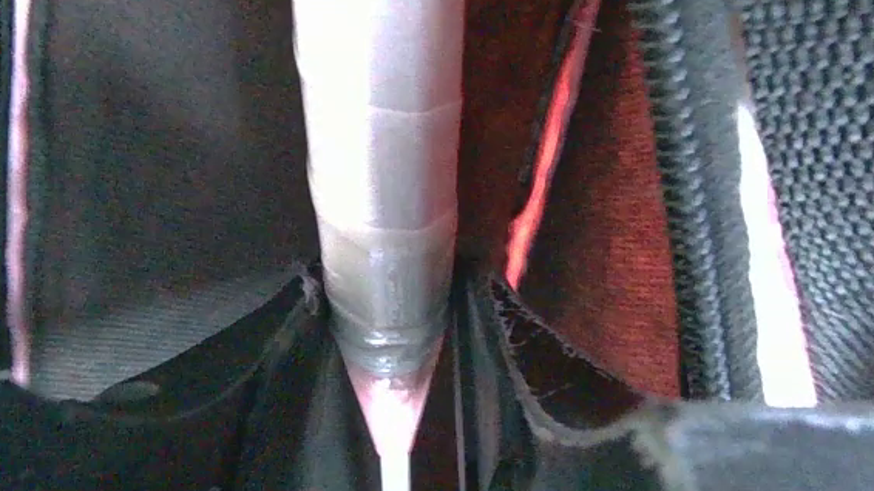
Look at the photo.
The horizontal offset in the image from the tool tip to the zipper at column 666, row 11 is 1.4 inches to the right.
